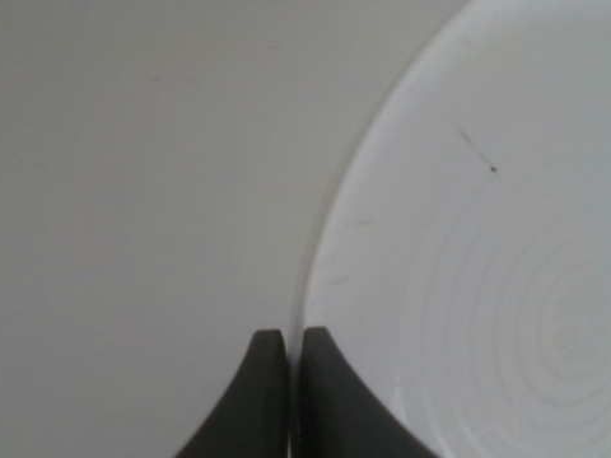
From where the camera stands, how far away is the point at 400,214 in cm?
13.0

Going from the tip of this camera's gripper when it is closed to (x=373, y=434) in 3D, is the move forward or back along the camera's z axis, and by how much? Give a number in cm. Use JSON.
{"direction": "back", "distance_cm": 4.1}

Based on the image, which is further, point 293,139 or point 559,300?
point 293,139

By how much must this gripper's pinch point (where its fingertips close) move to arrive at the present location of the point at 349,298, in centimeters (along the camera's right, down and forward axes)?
(1.2, -1.6, 1.1)

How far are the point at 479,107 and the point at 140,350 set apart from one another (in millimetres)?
170

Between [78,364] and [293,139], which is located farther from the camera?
[293,139]

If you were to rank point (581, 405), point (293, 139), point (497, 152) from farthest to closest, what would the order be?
point (293, 139), point (581, 405), point (497, 152)

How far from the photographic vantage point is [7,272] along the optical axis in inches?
8.90

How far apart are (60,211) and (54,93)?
48mm

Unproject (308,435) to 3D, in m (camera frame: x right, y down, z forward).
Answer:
(0.001, 0.035, 0.097)

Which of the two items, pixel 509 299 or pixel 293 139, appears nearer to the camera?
pixel 509 299

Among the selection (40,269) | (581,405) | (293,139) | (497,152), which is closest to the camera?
(497,152)

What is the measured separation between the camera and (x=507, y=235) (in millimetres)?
138

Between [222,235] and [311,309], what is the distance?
12.1cm

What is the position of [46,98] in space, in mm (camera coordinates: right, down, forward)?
(-105, -53, 229)

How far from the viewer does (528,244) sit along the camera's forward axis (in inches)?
5.53

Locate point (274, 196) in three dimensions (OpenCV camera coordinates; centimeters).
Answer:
(-1.4, -1.4, 25.2)

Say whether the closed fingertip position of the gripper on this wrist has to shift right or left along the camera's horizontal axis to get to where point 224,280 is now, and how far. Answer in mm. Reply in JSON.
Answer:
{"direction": "left", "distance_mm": 33}

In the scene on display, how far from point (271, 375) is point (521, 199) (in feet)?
0.252

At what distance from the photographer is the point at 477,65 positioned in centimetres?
13.1

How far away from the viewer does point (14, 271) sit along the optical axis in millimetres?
227

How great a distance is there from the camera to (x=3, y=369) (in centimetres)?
22.5

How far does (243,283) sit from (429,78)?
14.2cm

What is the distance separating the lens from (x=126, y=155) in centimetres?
23.7

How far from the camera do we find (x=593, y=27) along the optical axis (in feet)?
0.450

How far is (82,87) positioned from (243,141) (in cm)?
7.0

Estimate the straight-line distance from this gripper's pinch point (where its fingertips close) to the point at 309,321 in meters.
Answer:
0.015
